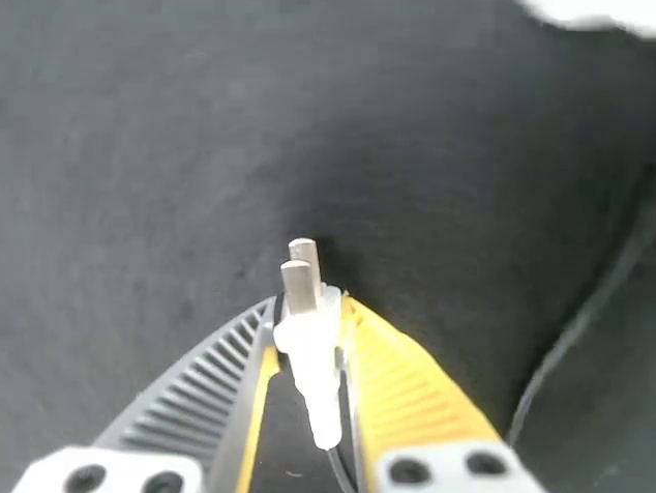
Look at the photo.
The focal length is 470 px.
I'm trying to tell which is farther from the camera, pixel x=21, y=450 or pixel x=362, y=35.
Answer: pixel x=21, y=450
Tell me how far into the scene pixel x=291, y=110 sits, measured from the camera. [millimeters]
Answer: 105mm
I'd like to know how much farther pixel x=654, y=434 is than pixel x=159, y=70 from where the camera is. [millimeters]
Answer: 55mm
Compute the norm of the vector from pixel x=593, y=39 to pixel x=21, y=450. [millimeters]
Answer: 216mm
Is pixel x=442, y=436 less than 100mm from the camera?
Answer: yes
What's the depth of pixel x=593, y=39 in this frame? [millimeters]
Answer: 97mm
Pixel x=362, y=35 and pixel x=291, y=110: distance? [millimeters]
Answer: 22mm
